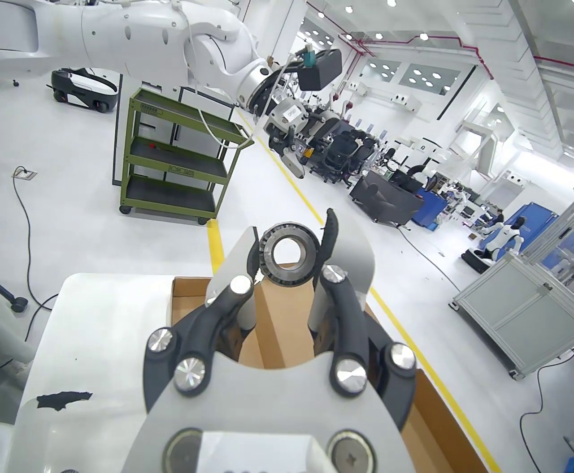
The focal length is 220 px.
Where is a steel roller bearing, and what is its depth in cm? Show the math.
Position in the image: (292, 276)
Edge pixels: (289, 222), (289, 286)
Span in the image = 286 − 222 = 64 px
Physical span ≈ 3.5 cm
Distance = focal length × physical span / span in the image = 220 × 3.5 / 64 = 12.0 cm
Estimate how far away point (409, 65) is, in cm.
581.5
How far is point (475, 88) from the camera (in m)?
4.699
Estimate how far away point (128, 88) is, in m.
1.272
